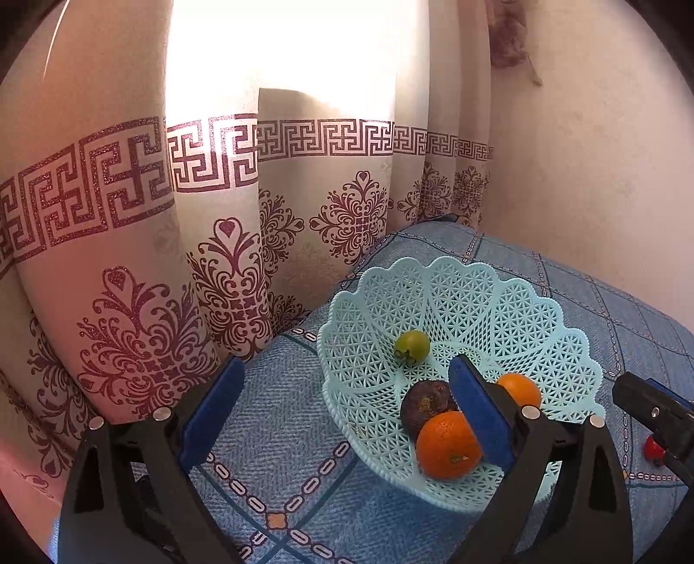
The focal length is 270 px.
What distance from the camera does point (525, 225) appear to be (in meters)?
0.89

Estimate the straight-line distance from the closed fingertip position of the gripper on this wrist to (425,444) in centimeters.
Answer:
6.5

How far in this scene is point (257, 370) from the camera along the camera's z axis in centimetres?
19.1

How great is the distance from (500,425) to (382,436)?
9.2 cm

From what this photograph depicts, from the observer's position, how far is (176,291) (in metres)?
0.13

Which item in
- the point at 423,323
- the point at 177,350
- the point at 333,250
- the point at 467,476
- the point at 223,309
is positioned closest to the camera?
the point at 467,476

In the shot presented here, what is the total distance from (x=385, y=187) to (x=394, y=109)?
0.388 ft

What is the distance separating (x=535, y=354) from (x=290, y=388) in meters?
0.21

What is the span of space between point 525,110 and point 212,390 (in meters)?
1.20

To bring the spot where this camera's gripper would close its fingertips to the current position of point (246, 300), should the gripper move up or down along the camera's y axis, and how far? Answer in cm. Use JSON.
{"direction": "up", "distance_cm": 2.3}

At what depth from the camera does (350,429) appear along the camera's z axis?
0.12 meters

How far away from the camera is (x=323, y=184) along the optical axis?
334 mm

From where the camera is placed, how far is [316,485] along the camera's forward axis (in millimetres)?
125

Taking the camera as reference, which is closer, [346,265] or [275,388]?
[275,388]

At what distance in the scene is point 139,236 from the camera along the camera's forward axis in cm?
10.2

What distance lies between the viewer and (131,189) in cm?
8.9

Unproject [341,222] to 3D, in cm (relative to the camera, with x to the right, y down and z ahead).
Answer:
(-0.4, -8.5, 36.0)

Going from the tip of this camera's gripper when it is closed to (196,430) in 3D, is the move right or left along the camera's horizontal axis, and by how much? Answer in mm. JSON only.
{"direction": "left", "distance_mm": 46}

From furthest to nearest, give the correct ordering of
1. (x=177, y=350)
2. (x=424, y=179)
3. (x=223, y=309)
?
(x=424, y=179)
(x=223, y=309)
(x=177, y=350)

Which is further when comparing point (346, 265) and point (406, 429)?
point (346, 265)

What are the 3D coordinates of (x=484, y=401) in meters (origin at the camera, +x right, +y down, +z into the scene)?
(0.049, 0.041, 0.078)

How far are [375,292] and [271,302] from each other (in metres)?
0.21

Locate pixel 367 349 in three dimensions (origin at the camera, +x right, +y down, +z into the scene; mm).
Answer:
(17, 49, 198)

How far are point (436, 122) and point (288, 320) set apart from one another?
19.31 inches

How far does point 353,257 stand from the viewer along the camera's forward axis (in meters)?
0.39

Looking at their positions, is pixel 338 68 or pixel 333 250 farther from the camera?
pixel 333 250

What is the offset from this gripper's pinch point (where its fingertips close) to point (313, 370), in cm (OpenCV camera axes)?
(-2.3, 3.1, 6.6)
